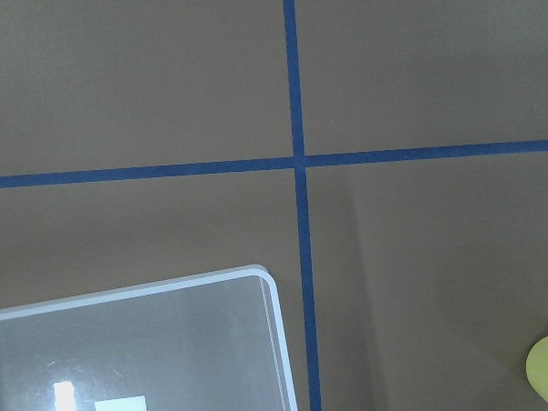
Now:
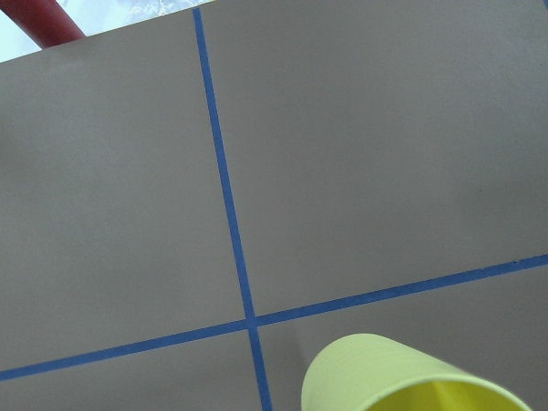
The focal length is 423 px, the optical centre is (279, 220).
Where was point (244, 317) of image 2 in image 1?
[291, 155]
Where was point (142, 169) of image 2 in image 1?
out of view
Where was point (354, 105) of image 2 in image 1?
out of view
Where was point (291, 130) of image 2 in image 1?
out of view
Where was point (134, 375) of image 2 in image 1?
[155, 202]
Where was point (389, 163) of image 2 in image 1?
out of view
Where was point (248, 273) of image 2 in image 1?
[302, 103]
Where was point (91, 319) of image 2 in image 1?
[102, 130]
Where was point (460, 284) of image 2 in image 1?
[540, 151]
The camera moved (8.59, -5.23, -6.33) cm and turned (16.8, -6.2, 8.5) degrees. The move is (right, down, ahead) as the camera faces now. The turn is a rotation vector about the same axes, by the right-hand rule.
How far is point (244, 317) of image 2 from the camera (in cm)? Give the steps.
In image 1: (291, 155)
Lens distortion: small
Without the rotation = (291, 155) rotated by (-16.8, 6.2, -8.5) degrees = (337, 275)
Shift in x = 337 - 244 = 93 px
Pixels from centre = 337 - 279 = 58 px
Depth = (focal length · move right - pixels from centre · move ahead) / shift = (423 · 8.59 - 58 · (-6.33)) / 93 = (3633.57 - (-367.14)) / 93 = 4000.71 / 93 = 43.0 cm
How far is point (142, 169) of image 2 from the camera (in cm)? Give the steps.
In image 1: out of view, so can't triangulate
Depth by eye ≈ 49.2 cm
